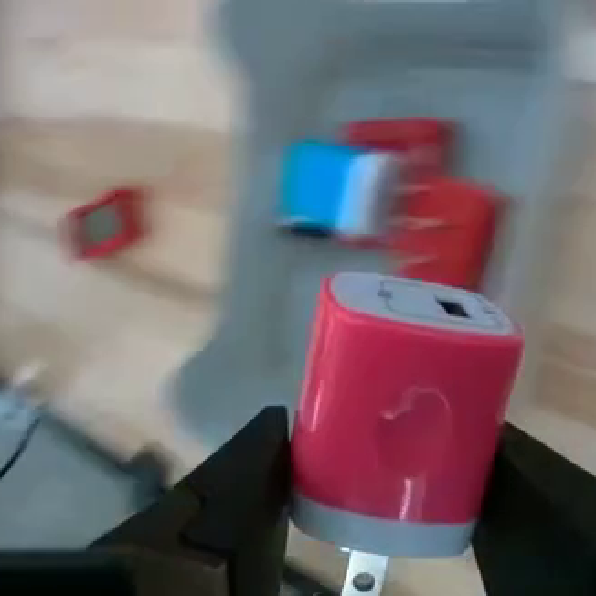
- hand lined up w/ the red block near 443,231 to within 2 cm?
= No
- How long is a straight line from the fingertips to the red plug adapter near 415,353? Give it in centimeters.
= 3.4
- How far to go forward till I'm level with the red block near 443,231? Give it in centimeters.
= 11.4
